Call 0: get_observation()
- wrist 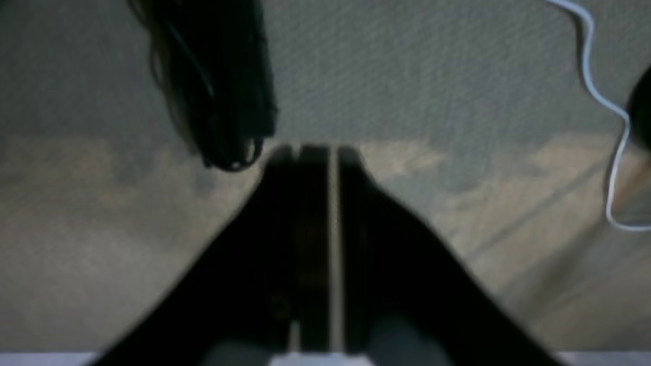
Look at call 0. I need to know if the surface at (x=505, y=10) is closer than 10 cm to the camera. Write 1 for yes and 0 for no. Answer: 0
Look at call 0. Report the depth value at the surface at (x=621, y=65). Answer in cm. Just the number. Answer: 25.7
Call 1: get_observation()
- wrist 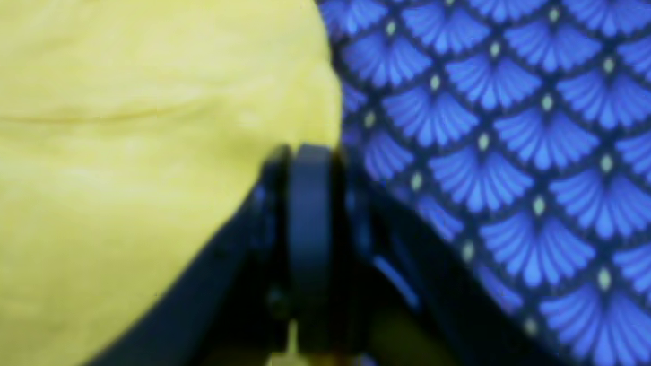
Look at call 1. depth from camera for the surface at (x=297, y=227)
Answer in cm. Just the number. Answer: 9.1
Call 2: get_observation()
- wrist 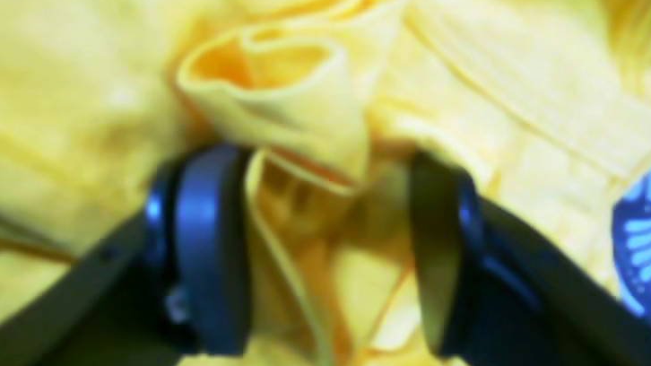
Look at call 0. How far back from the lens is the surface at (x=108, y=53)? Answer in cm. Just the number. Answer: 23.3
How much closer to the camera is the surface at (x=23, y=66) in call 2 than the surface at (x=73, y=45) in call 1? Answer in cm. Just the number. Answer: 10.4
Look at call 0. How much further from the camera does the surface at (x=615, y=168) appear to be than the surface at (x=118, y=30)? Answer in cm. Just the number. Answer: 7.1
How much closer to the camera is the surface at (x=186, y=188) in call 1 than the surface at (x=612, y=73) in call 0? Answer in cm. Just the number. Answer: 9.5
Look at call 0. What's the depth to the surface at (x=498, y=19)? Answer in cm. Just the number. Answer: 24.0
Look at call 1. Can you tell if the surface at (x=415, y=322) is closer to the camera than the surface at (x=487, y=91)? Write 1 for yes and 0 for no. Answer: 1
